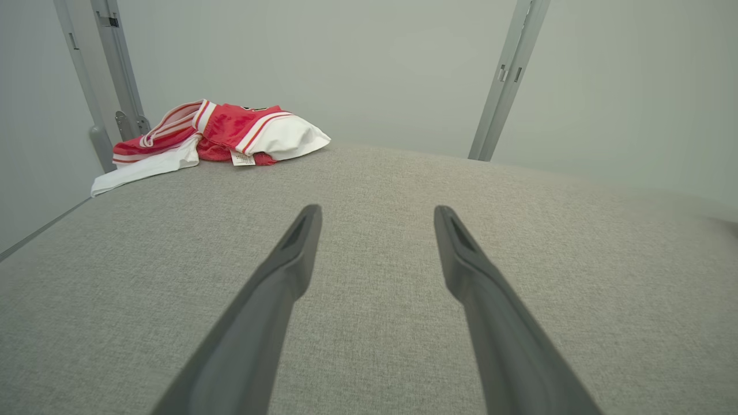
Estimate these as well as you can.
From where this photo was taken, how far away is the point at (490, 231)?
30.0cm.
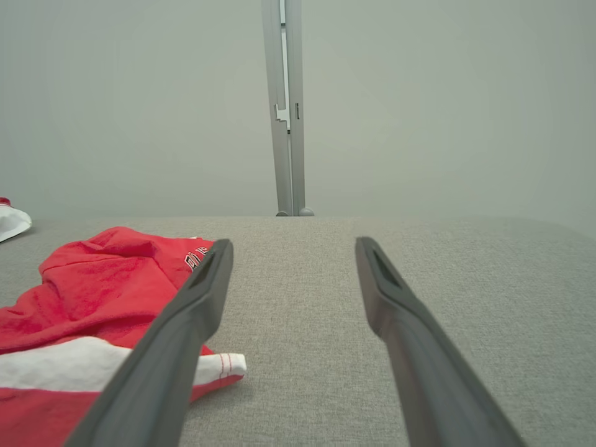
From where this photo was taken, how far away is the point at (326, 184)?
67.6cm.
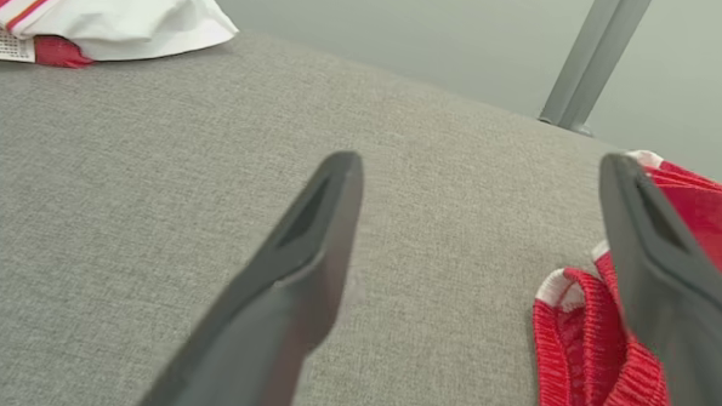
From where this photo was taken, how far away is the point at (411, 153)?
36.9cm.
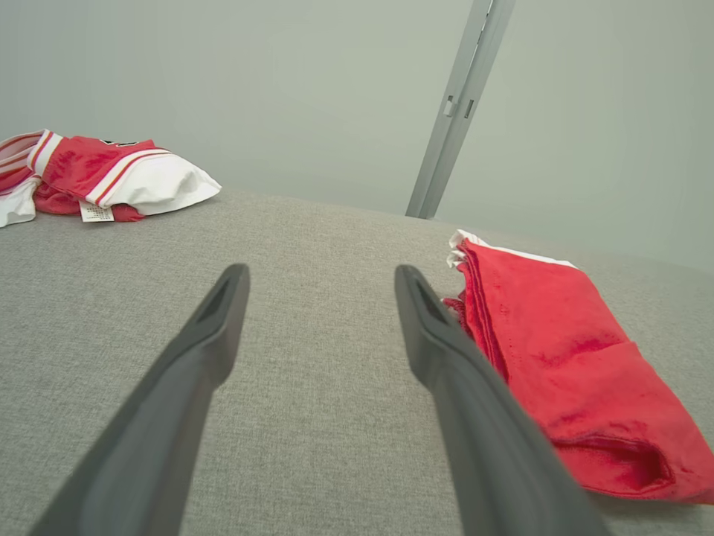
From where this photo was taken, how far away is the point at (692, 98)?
73.4cm.
